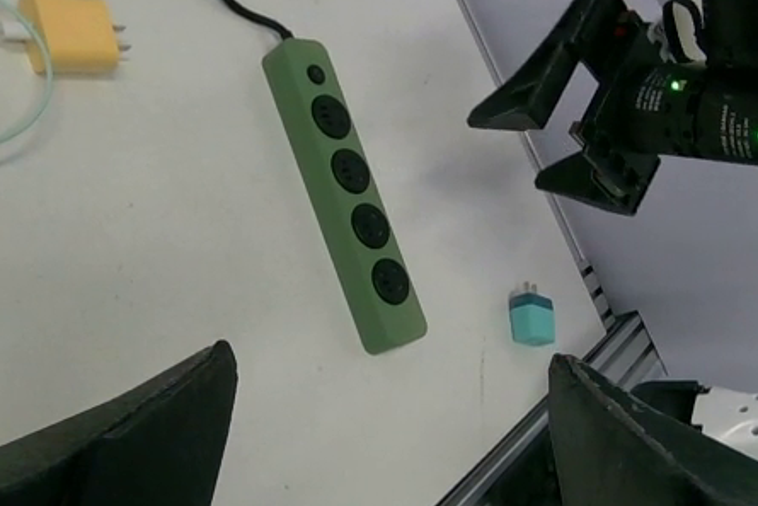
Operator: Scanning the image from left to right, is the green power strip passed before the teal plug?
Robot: yes
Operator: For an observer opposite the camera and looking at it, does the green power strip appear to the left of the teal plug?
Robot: no
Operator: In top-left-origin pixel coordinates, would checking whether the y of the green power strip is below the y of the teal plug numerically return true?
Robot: yes
